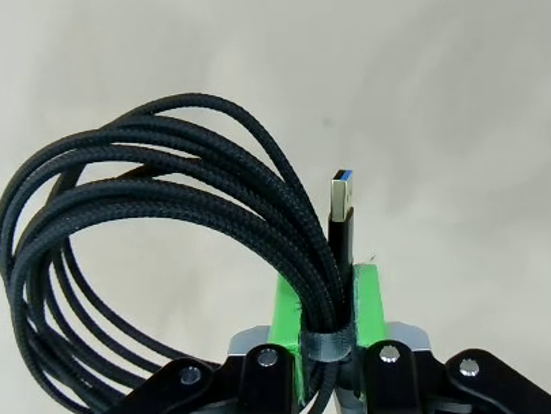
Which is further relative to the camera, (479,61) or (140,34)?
(140,34)

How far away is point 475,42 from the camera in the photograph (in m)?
0.229

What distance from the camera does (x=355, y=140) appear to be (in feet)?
0.829

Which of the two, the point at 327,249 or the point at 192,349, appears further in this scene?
the point at 192,349

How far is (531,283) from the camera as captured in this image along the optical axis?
0.852 feet

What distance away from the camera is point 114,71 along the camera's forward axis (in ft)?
0.860

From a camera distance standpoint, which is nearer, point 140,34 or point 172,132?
point 172,132

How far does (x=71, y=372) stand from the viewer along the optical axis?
0.511 feet

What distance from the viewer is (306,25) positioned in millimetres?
240

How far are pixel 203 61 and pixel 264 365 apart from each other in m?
0.189

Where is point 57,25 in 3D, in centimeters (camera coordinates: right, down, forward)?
(-13.2, -10.4, 26.0)

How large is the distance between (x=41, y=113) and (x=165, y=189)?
202 millimetres

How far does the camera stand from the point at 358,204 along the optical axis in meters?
0.262

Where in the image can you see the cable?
(157,203)

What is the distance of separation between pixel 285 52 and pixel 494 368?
19.2cm

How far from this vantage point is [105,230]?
0.290 m

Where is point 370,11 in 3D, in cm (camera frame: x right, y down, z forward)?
(4.7, -9.9, 23.3)
